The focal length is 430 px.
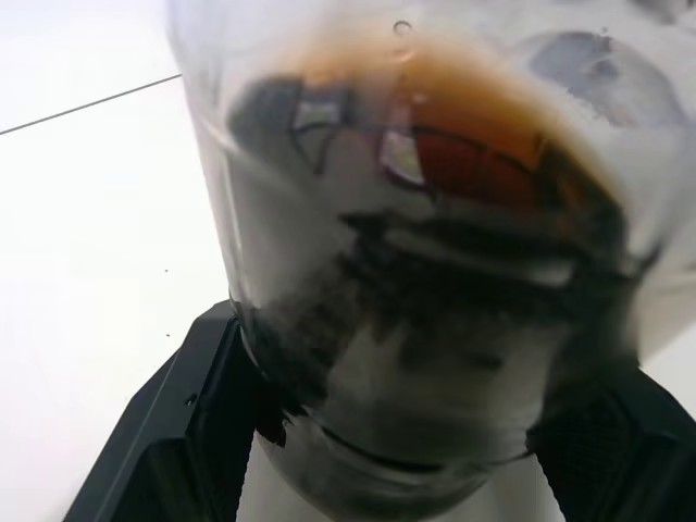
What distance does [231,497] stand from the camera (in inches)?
2.86

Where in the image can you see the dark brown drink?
(477, 162)

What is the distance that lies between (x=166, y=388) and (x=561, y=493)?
7.1 cm

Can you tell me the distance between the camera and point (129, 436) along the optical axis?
61 millimetres

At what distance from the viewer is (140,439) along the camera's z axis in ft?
0.20

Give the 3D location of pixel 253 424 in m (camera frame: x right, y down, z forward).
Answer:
(-0.017, 0.029, 0.076)

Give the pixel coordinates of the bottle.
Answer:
(436, 273)

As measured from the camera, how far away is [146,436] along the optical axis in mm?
60

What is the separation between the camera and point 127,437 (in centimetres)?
6.1

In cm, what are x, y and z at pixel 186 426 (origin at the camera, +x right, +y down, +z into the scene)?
(-2.3, 2.3, 6.0)

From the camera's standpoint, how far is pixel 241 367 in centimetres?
7.4

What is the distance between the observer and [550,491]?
3.04 inches

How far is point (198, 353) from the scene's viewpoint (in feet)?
0.23
